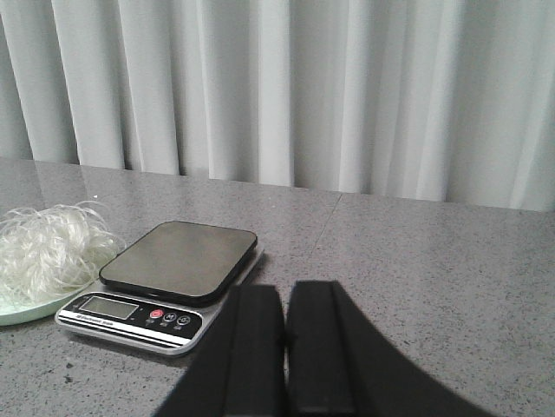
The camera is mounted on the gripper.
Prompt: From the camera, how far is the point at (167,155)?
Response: around 84.8 centimetres

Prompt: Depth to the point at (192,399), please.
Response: around 6.7 centimetres

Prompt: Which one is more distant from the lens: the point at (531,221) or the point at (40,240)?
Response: the point at (531,221)

